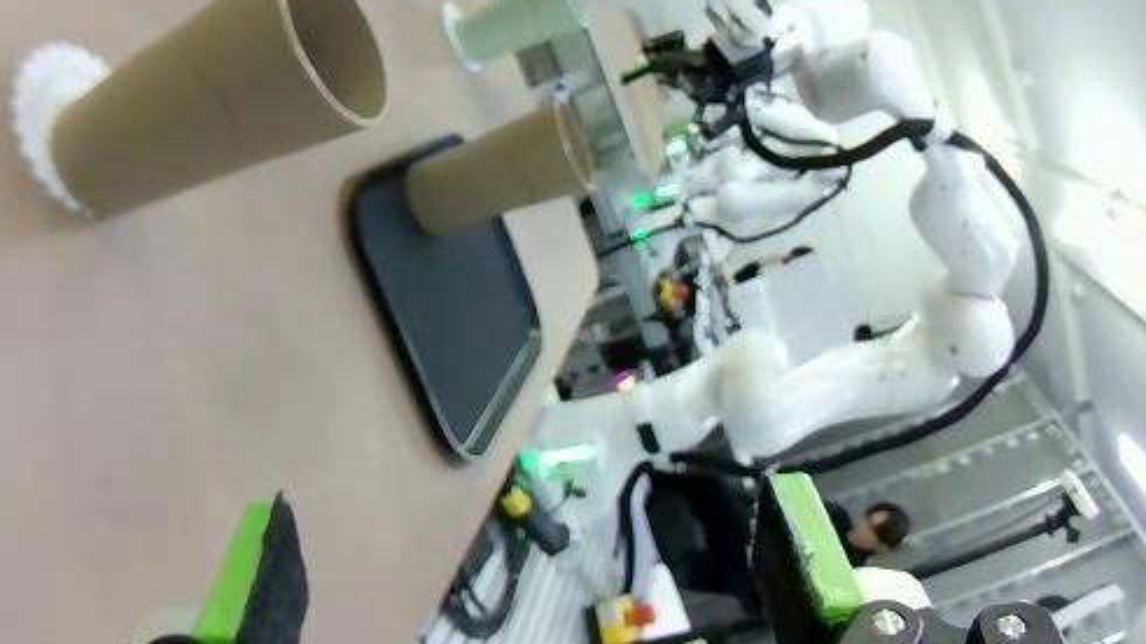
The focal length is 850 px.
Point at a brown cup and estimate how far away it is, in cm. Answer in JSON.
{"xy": [271, 71], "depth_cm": 33.7}
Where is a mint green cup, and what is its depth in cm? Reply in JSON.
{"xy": [542, 10], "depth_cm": 101.9}
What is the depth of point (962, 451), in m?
4.12
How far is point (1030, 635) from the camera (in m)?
0.08
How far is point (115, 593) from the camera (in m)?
0.34
